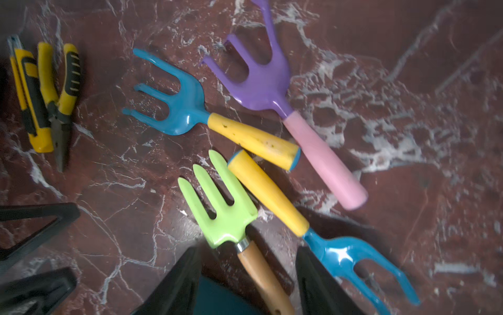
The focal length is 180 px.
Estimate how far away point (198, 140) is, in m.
0.215
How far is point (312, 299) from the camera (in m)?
0.077
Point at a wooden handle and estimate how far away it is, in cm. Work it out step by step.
Position in the image: (276, 300)
Opposite edges: (256, 287), (275, 276)
Size in pixels = √((275 - 256)² + (287 - 276)²) = 22 px
Real size ≈ 2.2 cm
Depth = focal length × real size / size in pixels = 180 × 2.2 / 22 = 18.0 cm
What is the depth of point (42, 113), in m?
0.245
